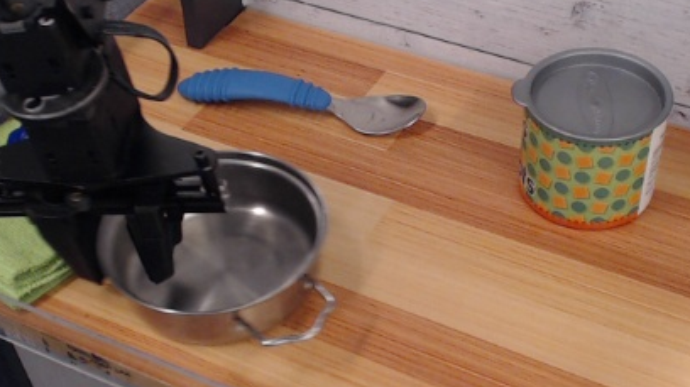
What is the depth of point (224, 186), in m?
0.428
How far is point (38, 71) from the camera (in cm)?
36.5
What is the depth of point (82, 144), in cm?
39.2
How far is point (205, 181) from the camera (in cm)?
41.8
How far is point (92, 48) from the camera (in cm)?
37.2
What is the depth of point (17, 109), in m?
0.372
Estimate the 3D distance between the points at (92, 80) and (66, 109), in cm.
1.6
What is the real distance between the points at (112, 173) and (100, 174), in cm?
0.5
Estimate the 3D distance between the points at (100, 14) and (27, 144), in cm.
7.9
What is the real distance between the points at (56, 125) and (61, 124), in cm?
0.2
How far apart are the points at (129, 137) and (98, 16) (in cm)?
6.0
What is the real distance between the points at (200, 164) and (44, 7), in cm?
8.6
